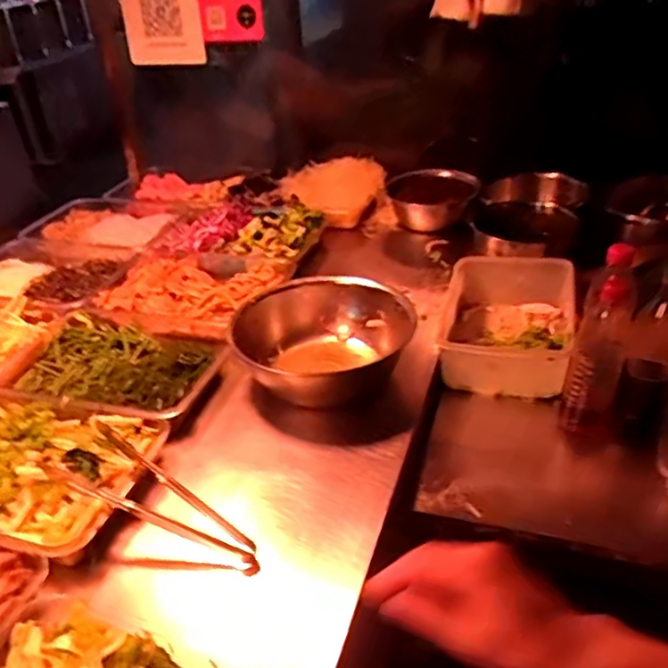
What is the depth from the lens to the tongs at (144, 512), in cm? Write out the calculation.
Opposite edges: (51, 463), (259, 567)
True size parallel to the image plane ≈ 29.3 cm
Size in pixels = √((259 - 51)² + (567 - 463)²) = 233 px
Focal length ≈ 650 px
Distance = focal length × true size / size in pixels = 650 × 29.3 / 233 = 81.7 cm
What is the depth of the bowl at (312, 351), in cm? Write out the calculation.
Opposite edges: (229, 335), (413, 335)
True size parallel to the image plane ≈ 30.1 cm
Size in pixels = 413 - 229 = 184 px
Distance = focal length × true size / size in pixels = 650 × 30.1 / 184 = 106.3 cm
